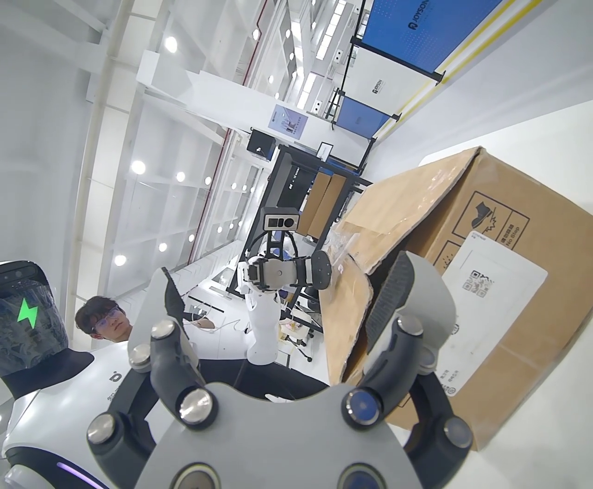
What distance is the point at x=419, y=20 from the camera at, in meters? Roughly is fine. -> I'd say 1.91 m.
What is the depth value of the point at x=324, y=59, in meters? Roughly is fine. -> Roughly 4.94 m from the viewpoint.
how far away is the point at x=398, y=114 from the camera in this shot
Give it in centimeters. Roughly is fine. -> The depth is 351 cm.
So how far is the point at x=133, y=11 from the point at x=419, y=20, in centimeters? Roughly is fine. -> Approximately 356 cm.
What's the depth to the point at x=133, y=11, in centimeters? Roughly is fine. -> About 266 cm from the camera.
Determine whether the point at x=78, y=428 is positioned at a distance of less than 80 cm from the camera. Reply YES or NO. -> YES.
